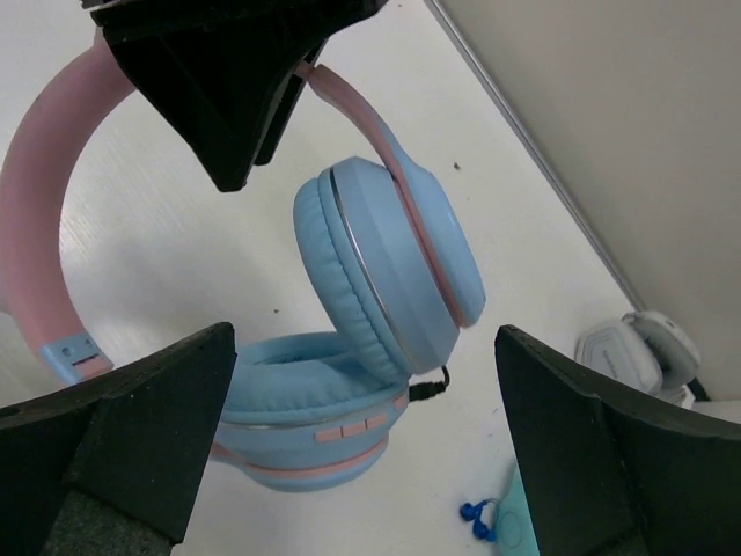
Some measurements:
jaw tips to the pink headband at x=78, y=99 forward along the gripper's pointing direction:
9 cm
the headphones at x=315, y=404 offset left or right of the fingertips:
2 cm to the left
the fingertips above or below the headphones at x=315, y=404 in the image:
above
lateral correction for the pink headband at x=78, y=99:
left
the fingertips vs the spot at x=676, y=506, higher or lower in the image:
higher
